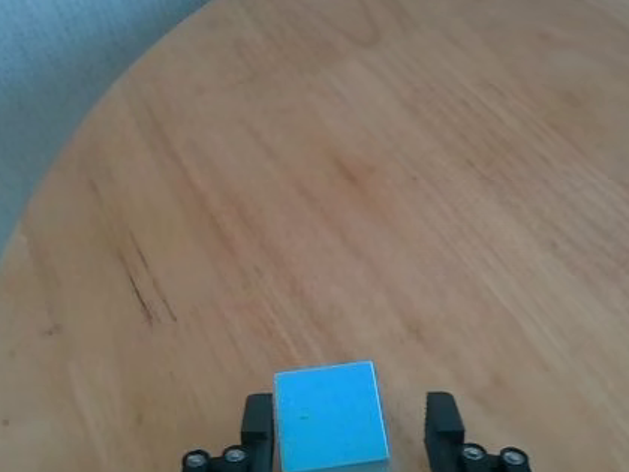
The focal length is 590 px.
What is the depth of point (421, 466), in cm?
18.8
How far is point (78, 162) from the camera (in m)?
0.282
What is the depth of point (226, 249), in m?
0.244
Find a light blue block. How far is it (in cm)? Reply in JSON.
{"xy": [331, 426], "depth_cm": 16.7}
